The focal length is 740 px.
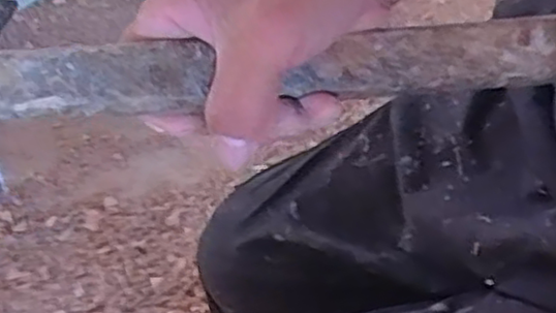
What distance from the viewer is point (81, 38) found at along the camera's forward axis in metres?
1.433

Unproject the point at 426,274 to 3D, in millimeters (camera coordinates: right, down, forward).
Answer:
(94, 75, 471)

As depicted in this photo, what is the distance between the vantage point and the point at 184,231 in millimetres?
1160

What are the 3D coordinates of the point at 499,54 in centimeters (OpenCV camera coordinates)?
(10.7, -5.0, 35.3)

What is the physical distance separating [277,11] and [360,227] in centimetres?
26.6

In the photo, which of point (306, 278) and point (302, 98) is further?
point (306, 278)

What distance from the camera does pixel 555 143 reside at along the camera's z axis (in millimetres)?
409

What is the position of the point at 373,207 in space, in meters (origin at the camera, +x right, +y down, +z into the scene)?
(0.066, 0.035, 0.513)

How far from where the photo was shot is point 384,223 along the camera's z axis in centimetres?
51.0

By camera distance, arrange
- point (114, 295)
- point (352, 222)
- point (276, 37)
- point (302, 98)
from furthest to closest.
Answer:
point (114, 295), point (352, 222), point (302, 98), point (276, 37)

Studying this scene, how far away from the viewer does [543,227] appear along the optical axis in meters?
0.384

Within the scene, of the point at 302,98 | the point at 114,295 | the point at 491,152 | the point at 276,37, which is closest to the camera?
the point at 276,37

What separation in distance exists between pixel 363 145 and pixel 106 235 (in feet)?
2.275

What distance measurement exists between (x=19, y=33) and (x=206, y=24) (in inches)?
48.12

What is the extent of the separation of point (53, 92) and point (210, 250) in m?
0.296

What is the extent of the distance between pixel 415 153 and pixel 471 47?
5.60 inches

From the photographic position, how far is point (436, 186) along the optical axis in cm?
46.5

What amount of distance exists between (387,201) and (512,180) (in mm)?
94

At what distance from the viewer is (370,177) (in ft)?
1.671

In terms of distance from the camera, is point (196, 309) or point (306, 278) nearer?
point (306, 278)

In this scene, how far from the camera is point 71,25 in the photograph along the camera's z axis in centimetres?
143.6

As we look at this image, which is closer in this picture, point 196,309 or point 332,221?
point 332,221

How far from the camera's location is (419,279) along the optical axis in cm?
47.9
